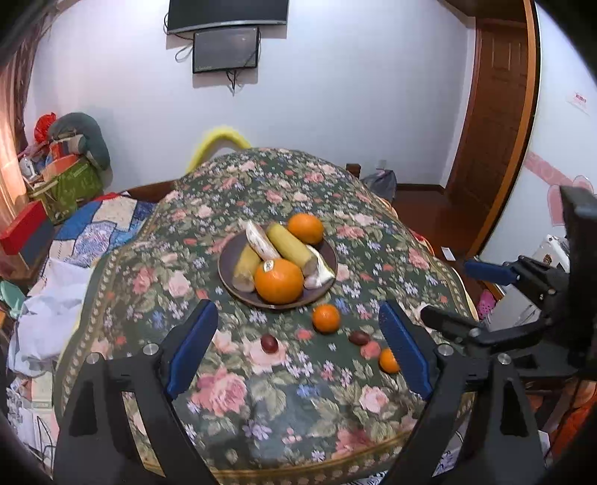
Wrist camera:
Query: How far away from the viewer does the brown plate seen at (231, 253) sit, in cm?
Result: 38 centimeters.
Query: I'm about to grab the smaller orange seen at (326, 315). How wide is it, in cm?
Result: Looks like 4 centimeters.
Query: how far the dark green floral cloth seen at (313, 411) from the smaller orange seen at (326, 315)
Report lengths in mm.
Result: It's about 121 millimeters.
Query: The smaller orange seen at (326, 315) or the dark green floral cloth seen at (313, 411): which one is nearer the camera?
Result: Going with the dark green floral cloth.
